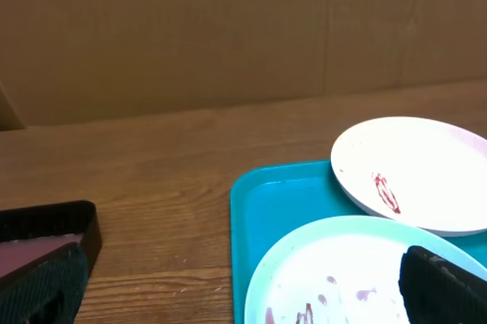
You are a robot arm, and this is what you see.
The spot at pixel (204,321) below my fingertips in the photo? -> yes
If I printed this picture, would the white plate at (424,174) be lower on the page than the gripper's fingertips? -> no
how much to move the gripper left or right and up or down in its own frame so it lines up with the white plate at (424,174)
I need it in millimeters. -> right 206 mm; down 117 mm
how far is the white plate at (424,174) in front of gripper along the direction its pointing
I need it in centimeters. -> 24.4 cm
